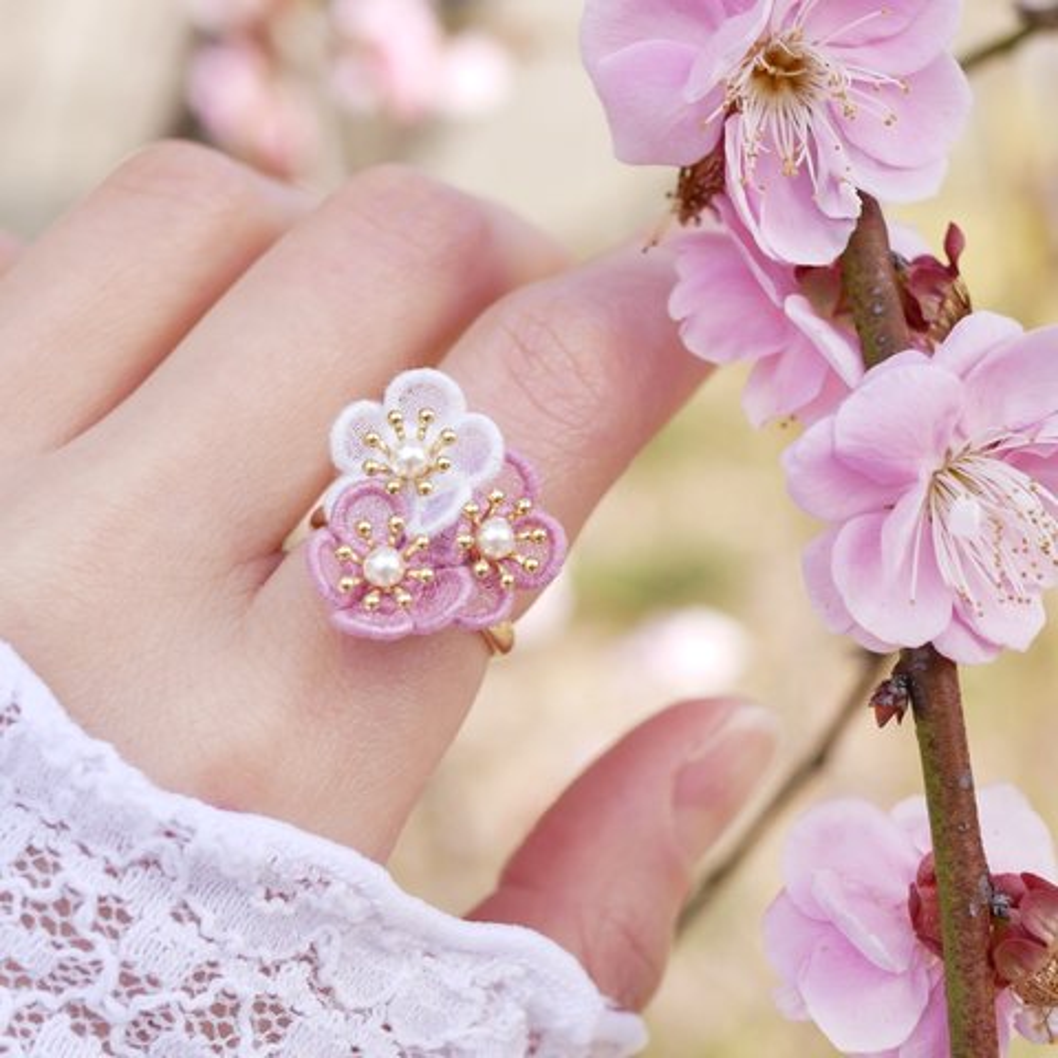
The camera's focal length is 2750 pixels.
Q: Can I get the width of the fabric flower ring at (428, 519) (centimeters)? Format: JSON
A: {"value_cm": 2.5}
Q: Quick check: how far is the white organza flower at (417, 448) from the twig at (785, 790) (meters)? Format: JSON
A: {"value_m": 0.080}
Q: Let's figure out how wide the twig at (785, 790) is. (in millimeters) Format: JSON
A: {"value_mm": 2}
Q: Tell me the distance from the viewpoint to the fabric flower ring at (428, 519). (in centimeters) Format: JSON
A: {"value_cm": 24.1}
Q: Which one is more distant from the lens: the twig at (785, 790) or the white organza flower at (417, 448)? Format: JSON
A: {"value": "twig"}
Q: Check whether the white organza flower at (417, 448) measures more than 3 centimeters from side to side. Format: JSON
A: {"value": false}
